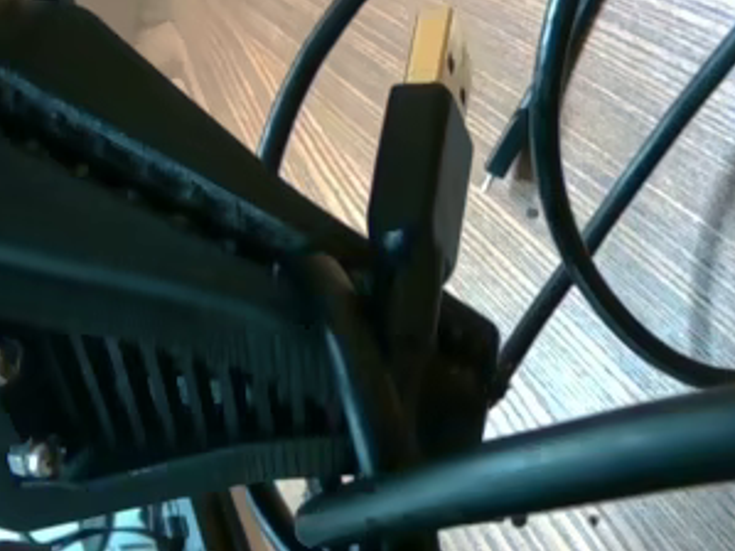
lens-to-point at (532, 424) distance - 9.6 inches
lens-to-point at (338, 198) distance - 14.6 inches
lens-to-point at (77, 227) distance - 3.5 inches
lens-to-point at (573, 55) distance - 9.3 inches
